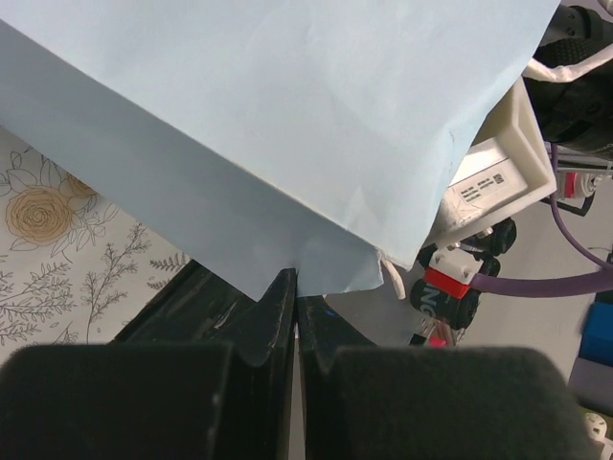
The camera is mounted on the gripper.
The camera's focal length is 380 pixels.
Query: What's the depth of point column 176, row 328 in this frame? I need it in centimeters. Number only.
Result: 36.3
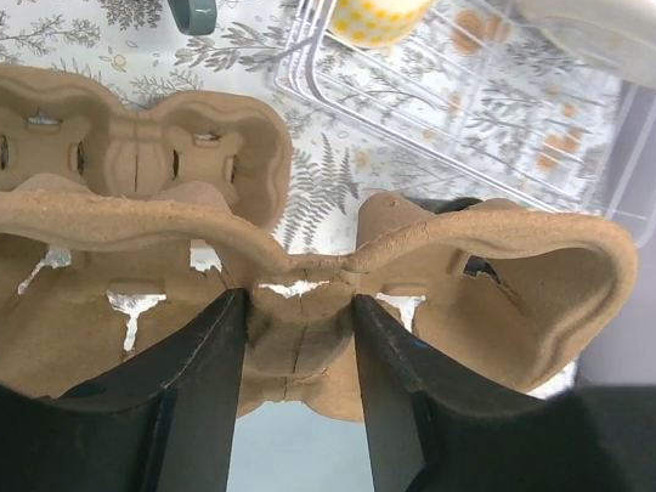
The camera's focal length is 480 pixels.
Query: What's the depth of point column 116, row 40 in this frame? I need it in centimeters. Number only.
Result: 32.2
